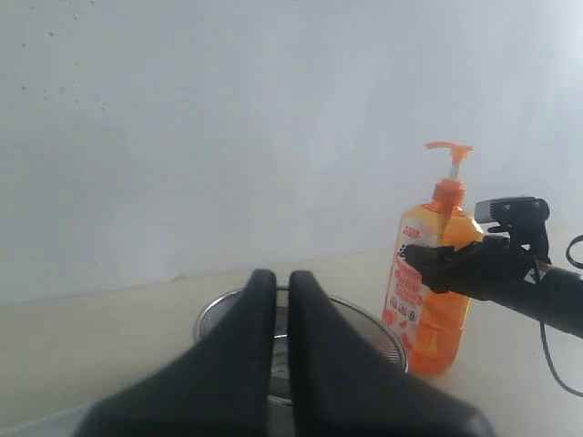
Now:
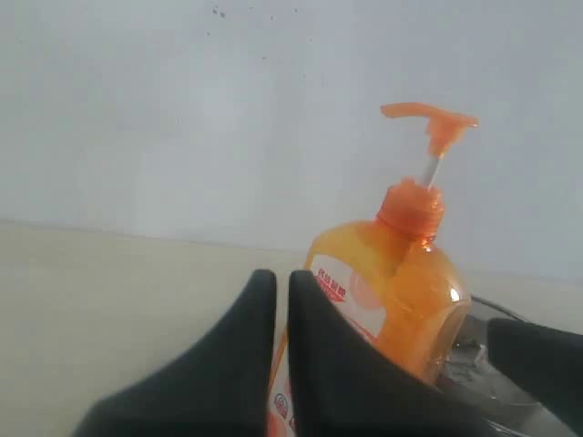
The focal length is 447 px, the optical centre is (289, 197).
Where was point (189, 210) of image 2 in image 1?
out of view
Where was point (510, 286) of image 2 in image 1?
[327, 265]
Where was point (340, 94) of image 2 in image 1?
[123, 115]
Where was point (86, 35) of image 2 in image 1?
out of view
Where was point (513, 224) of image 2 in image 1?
[318, 210]
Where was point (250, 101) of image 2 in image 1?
[18, 136]
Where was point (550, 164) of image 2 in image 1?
[335, 153]
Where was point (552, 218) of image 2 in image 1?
[348, 198]
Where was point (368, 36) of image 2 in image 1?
[139, 55]
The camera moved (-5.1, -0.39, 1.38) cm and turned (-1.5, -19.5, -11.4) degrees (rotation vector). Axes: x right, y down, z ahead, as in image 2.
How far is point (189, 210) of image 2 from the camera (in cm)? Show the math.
In image 1: out of view, so can't triangulate
Depth ≈ 61.9 cm
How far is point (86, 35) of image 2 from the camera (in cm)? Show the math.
In image 1: out of view, so can't triangulate
Depth ≈ 51.3 cm
